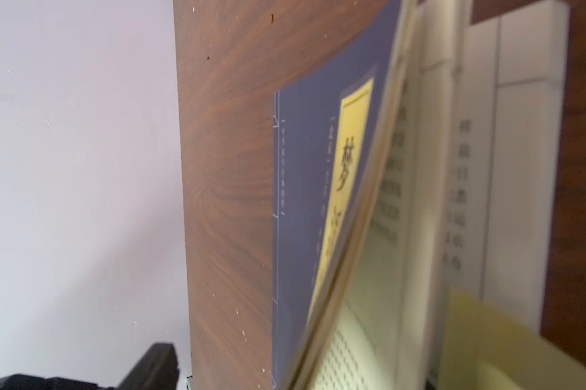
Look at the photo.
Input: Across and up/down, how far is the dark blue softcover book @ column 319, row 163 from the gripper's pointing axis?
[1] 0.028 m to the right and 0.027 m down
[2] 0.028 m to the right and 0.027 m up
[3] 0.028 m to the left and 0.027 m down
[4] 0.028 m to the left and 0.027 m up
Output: [2]
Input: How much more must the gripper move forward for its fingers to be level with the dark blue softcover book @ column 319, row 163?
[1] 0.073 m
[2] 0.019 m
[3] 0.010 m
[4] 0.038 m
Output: [1]
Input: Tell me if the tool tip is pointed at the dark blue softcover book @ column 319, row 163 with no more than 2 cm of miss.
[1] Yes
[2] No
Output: [2]
